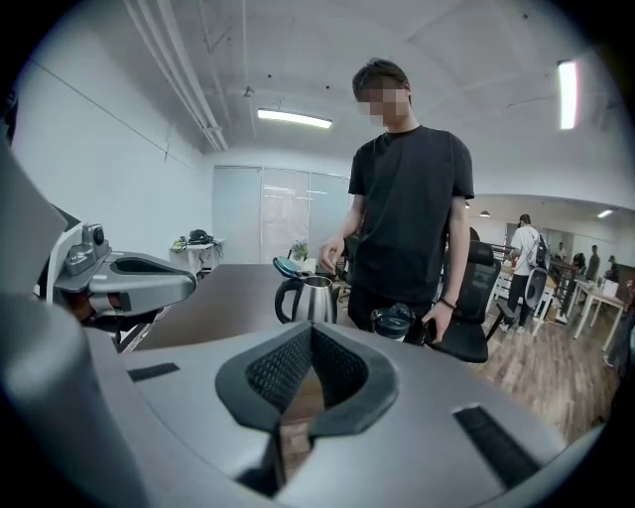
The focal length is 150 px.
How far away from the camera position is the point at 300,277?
45.4 cm

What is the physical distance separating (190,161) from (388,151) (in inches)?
132.29

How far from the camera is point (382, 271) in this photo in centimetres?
51.4

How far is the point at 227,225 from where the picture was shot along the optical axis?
3013mm

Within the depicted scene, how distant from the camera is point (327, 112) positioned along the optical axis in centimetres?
249.2

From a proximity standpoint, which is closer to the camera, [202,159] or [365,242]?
[365,242]

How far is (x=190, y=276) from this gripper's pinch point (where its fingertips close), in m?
0.132

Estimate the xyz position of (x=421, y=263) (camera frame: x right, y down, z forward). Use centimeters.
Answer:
(34.2, 4.2, 42.6)

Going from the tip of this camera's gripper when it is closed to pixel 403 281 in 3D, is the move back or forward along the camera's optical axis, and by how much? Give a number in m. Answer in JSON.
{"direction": "forward", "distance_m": 0.358}

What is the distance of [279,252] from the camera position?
3.468 meters

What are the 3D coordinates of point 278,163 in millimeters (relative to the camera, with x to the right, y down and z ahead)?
(-847, -1988, 3075)

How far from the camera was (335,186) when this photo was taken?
3.600 metres

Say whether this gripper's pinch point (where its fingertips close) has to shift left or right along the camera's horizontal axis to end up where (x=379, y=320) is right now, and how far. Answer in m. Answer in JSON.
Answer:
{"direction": "right", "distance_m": 0.148}

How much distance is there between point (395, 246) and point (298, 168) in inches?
134.82

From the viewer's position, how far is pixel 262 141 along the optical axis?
9.356 feet

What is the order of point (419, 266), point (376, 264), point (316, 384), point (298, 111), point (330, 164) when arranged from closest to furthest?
1. point (316, 384)
2. point (419, 266)
3. point (376, 264)
4. point (298, 111)
5. point (330, 164)

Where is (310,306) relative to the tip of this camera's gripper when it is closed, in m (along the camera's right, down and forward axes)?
(-0.010, 0.112, 0.323)

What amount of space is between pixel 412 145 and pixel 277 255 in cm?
333.3

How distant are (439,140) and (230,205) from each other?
351.8cm

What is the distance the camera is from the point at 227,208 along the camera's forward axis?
2952 millimetres

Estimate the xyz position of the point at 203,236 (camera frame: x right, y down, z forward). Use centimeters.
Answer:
(-191.5, -23.9, 222.0)

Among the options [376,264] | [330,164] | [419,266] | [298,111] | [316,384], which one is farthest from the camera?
[330,164]

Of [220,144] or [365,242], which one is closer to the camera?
[365,242]

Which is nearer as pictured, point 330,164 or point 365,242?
point 365,242

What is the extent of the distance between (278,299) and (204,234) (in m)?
2.577

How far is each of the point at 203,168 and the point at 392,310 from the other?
398.1 centimetres

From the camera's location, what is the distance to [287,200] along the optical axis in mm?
3313
